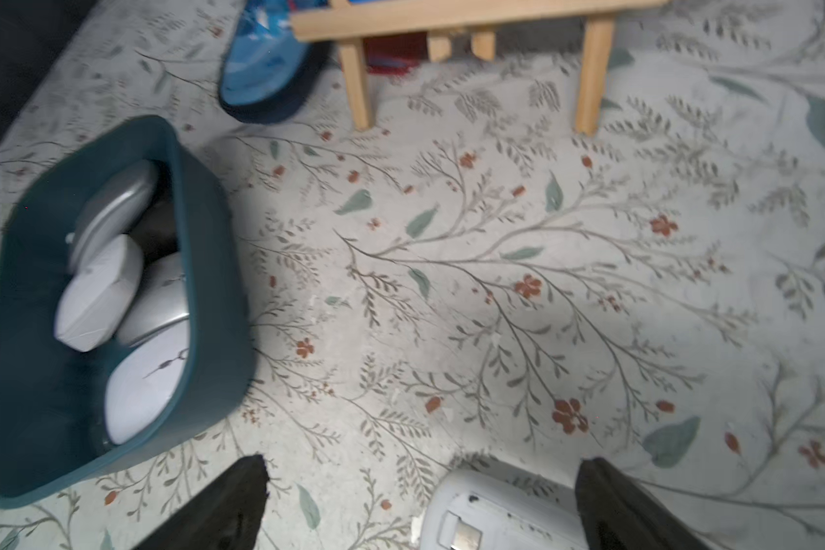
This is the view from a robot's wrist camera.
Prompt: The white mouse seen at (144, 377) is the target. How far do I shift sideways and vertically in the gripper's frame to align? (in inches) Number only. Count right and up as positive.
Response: -7.7, -2.6

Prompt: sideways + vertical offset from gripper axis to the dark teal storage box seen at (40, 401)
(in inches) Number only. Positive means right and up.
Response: -10.7, -3.3

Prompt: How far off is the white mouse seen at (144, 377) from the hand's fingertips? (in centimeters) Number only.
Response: 23.6

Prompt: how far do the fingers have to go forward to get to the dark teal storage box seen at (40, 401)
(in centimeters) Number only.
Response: 10.8

